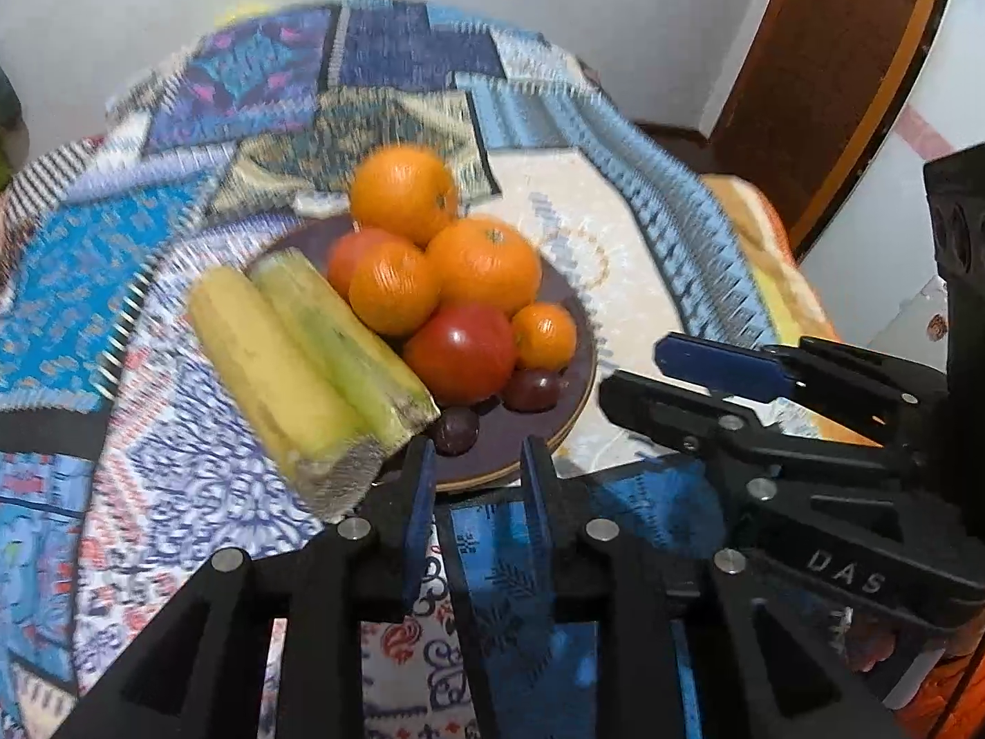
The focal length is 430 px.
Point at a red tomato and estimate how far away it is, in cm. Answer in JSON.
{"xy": [460, 352], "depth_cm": 16.8}
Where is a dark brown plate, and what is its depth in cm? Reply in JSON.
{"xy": [571, 411], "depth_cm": 18.7}
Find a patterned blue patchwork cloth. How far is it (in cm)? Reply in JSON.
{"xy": [133, 324], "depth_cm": 18.3}
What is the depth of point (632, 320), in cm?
25.2
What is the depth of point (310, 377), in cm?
13.2
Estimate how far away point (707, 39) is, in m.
1.400
